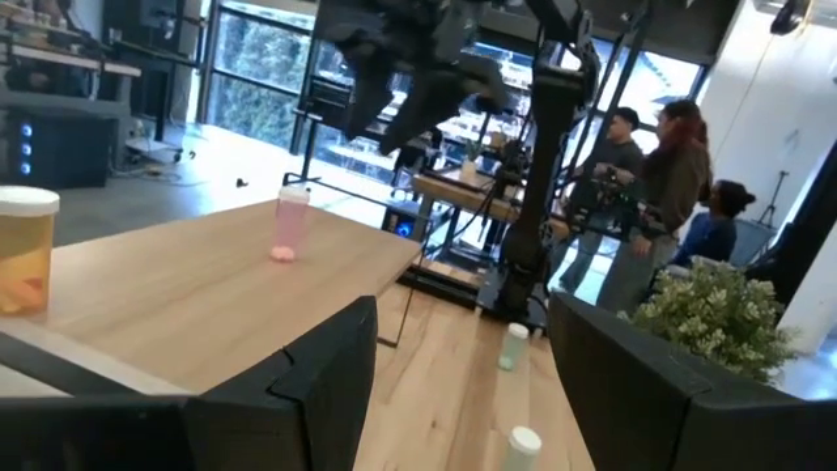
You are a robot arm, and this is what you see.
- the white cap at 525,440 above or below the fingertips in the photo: below
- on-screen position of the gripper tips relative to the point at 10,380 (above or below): above
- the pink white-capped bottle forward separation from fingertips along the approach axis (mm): 239
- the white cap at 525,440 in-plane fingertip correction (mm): right 78, then down 234
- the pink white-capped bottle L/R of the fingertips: left
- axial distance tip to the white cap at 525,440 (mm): 189
